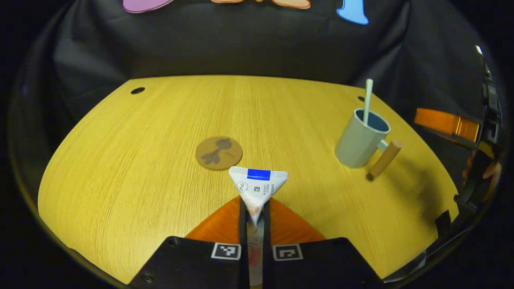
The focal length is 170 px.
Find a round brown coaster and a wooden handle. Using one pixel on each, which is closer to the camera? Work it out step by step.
Round brown coaster: at (218, 152), depth ≈ 28.4 cm
Wooden handle: at (384, 160), depth ≈ 20.7 cm
Depths: 20.7 < 28.4
Answer: wooden handle
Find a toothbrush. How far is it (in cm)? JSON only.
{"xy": [367, 101], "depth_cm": 25.0}
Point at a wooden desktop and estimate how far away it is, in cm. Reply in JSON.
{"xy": [132, 160], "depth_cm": 24.3}
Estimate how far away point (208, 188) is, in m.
0.226
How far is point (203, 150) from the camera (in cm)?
28.4
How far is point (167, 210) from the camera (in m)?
0.185
